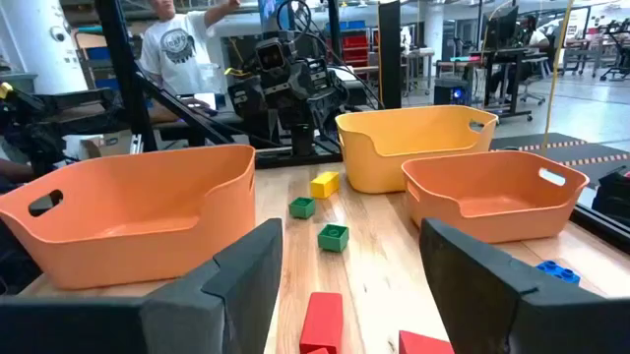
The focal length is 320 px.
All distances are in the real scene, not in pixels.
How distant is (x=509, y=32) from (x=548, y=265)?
5061 mm

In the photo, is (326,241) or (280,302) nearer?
(280,302)

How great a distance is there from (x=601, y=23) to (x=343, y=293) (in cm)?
638.8

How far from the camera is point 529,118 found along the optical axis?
412.6 centimetres

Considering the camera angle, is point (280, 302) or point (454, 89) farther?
point (454, 89)

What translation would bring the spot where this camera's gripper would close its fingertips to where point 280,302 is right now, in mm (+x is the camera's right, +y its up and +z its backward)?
(-51, -110, -221)

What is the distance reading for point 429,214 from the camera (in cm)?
39.4

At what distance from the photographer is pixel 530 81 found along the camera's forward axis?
481.4cm

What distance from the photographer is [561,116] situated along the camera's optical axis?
12.889ft

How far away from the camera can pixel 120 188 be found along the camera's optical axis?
1.642ft

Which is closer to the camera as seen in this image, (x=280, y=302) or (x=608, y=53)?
(x=280, y=302)

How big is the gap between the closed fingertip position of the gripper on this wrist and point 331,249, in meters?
0.31

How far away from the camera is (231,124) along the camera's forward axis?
111.4 cm

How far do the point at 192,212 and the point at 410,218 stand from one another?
0.35 m

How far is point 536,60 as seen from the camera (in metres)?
4.48

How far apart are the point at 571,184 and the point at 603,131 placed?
12.995 feet

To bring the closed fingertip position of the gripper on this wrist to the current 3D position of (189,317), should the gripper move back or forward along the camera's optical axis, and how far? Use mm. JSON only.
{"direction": "back", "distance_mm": 61}

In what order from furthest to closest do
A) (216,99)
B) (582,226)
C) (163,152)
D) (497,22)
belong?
(497,22)
(216,99)
(163,152)
(582,226)

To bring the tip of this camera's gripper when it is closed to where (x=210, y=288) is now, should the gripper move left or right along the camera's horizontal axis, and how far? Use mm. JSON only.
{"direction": "left", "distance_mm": 32}

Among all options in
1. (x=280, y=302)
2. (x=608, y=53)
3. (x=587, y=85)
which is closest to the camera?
(x=280, y=302)

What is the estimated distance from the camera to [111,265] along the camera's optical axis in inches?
14.07

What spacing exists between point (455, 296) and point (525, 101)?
18.709ft

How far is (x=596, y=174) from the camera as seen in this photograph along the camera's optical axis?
8.066ft

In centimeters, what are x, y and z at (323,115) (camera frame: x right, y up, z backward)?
(1.0, 15.2, -77.0)

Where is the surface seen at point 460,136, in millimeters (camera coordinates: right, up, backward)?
(299, 90, -672)

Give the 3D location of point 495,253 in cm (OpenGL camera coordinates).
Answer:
(4.3, -1.8, -7.6)

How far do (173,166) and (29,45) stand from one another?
3.79 metres
